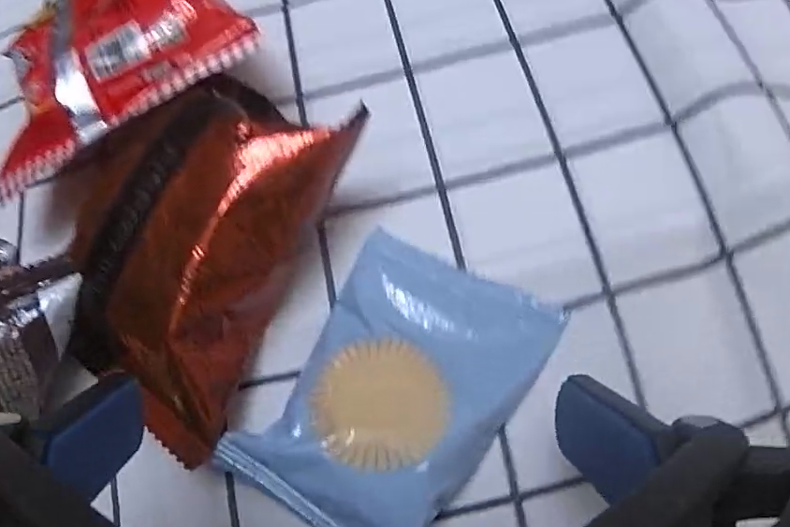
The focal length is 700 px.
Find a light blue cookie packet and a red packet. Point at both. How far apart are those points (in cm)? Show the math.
Light blue cookie packet: at (485, 336), depth ≈ 18.4 cm
Red packet: at (136, 32), depth ≈ 21.1 cm
Gap in the image plane ≈ 13.9 cm
Depth gap = 21.1 - 18.4 = 2.7 cm
Straight-line distance = √(gap in the image plane² + depth gap²) = √(13.9² + 2.7²) = 14.2 cm
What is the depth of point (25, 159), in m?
0.209
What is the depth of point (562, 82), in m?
0.214
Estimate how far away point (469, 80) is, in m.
0.222
